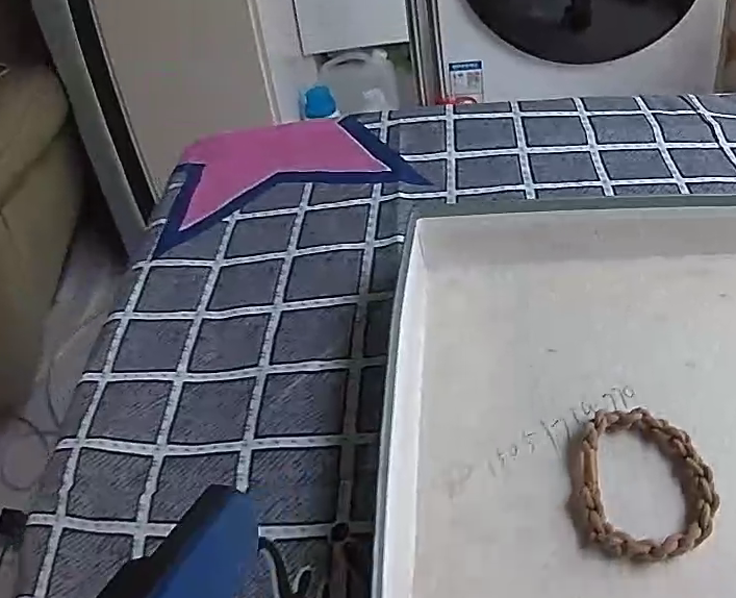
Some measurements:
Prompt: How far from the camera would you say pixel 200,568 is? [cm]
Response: 9.3 cm

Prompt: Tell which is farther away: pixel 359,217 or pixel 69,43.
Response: pixel 69,43

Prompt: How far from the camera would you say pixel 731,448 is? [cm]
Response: 20.4 cm

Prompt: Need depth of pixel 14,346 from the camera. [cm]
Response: 87.0 cm

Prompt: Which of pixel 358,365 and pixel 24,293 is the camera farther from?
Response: pixel 24,293

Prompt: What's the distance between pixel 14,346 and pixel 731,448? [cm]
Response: 95.0 cm

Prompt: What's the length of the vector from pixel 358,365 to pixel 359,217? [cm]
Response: 10.6 cm

